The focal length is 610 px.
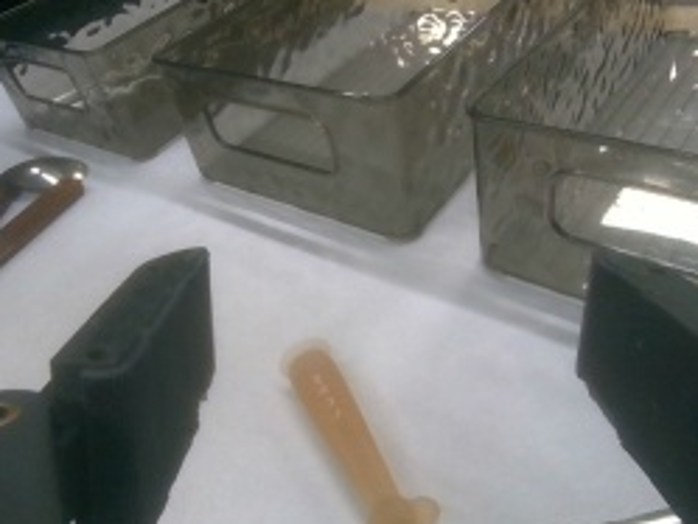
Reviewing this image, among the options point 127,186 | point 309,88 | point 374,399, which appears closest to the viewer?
point 374,399

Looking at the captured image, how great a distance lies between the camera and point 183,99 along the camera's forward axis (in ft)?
1.045

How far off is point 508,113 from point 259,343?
14.0 centimetres

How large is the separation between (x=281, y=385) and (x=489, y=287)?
3.78 inches

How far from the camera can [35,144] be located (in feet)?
1.435

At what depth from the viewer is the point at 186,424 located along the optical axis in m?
0.084

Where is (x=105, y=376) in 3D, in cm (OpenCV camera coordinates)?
(-2.5, 1.2, 6.3)

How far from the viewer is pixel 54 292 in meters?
0.307

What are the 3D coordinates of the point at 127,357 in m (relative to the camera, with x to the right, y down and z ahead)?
(-0.024, 0.010, 0.066)

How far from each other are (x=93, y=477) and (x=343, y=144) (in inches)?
8.50

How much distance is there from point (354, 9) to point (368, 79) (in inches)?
2.44

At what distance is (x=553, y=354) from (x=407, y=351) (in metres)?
0.055

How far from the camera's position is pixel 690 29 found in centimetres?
38.4

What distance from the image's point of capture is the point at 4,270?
32.9 cm

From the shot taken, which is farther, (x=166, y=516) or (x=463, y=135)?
(x=463, y=135)

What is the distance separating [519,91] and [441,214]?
75mm

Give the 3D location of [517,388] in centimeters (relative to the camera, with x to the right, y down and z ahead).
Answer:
(6.1, 4.6, 22.3)

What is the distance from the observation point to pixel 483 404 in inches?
8.65

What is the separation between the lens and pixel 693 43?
14.97 inches

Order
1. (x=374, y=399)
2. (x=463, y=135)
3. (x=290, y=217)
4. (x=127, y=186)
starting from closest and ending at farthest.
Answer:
1. (x=374, y=399)
2. (x=463, y=135)
3. (x=290, y=217)
4. (x=127, y=186)

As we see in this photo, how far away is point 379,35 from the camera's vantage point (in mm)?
468

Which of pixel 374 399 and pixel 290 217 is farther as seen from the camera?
pixel 290 217

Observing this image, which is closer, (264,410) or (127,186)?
(264,410)
